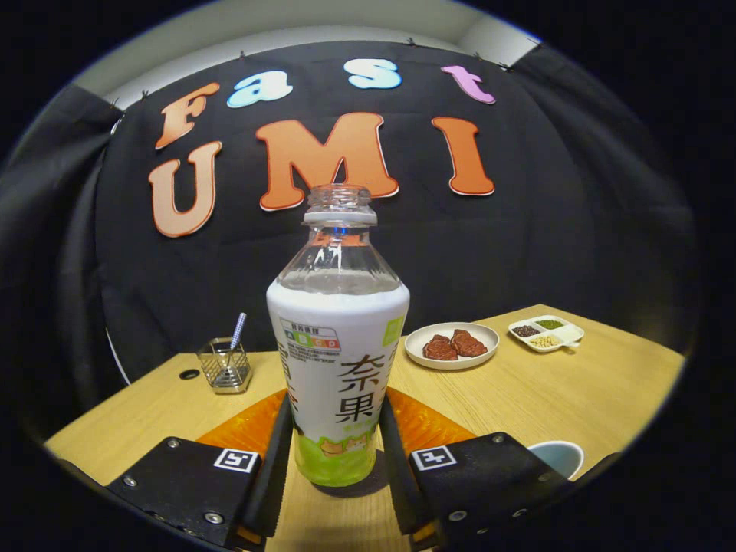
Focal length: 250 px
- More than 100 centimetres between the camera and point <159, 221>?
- No.
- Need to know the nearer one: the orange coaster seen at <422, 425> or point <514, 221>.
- It's the orange coaster seen at <422, 425>.
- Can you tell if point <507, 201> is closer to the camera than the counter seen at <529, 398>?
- No.
